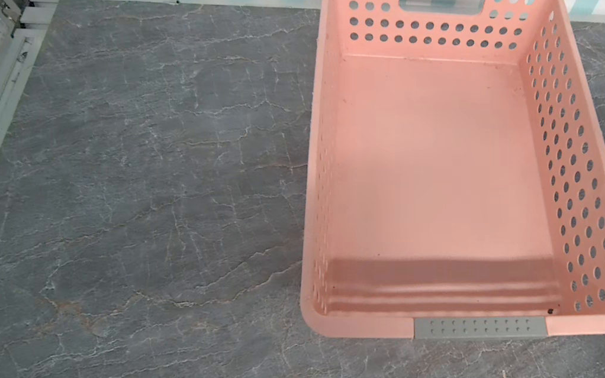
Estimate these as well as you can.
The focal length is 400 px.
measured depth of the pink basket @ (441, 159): 35.3cm
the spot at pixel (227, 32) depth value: 45.8cm
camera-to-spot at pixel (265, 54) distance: 43.9cm
